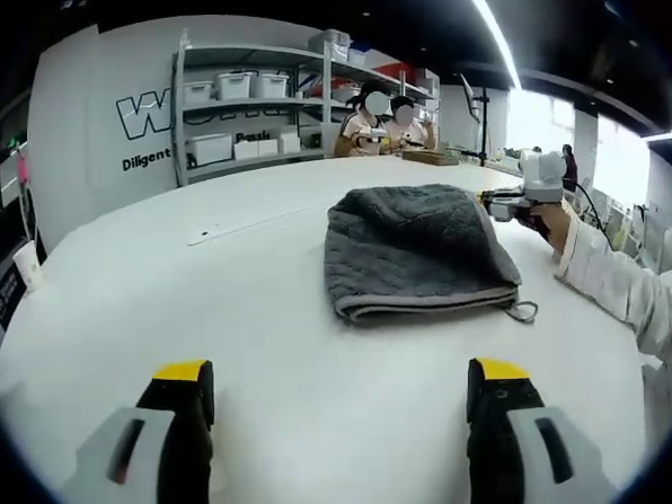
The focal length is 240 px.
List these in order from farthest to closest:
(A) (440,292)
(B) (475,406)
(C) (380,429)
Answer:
(A) (440,292)
(C) (380,429)
(B) (475,406)

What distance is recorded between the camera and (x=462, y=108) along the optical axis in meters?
4.569

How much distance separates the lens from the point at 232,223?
36.7 cm

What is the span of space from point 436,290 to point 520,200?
244 millimetres

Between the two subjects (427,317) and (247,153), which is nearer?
(427,317)

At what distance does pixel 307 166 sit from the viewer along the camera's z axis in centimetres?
97.5

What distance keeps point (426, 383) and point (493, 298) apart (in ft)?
0.335

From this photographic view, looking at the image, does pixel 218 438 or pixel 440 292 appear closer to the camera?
pixel 218 438

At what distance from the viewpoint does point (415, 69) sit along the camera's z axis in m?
3.930

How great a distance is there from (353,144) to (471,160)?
3.726 ft

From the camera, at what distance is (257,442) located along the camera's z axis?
0.091 meters

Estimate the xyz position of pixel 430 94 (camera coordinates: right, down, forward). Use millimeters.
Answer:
(1814, -3086, 3638)

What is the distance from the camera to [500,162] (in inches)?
83.61

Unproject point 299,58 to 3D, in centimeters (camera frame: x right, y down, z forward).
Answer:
(-39.9, -209.8, 192.5)

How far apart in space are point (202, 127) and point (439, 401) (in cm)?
273.2

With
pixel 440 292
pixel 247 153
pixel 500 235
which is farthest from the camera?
pixel 247 153

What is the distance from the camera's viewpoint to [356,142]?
140.7cm

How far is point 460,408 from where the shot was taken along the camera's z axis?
10.4 cm

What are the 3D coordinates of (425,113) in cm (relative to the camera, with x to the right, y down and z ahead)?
(164.3, -257.5, 365.3)

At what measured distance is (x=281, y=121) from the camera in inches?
101.37

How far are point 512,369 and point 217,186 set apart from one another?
80.2cm

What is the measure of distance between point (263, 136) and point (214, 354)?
2.875 meters

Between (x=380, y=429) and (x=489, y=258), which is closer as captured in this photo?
(x=380, y=429)
